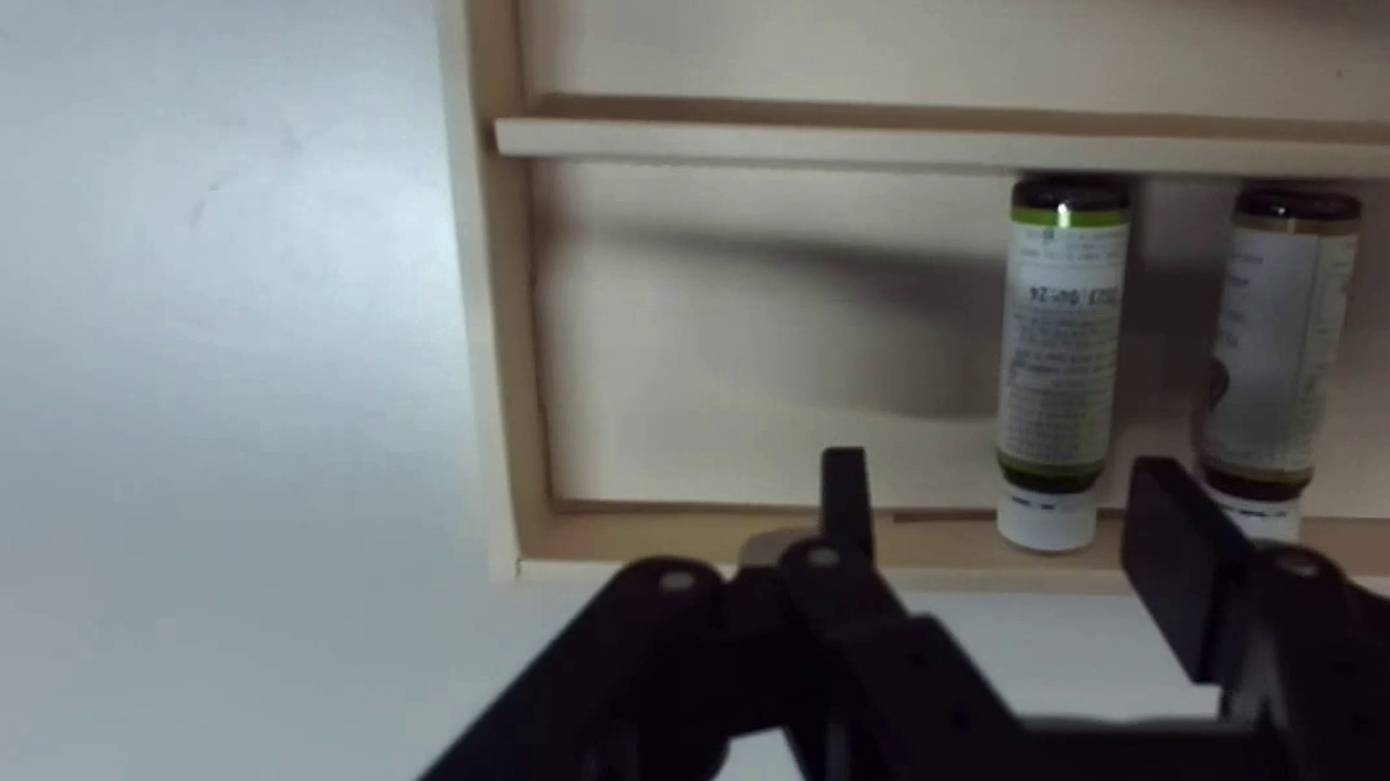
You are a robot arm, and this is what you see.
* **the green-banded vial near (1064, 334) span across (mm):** 24
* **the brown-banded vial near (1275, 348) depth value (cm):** 19.8
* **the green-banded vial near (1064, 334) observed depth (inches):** 7.7
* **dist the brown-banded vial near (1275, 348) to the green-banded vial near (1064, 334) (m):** 0.044
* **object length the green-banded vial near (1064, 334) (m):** 0.082
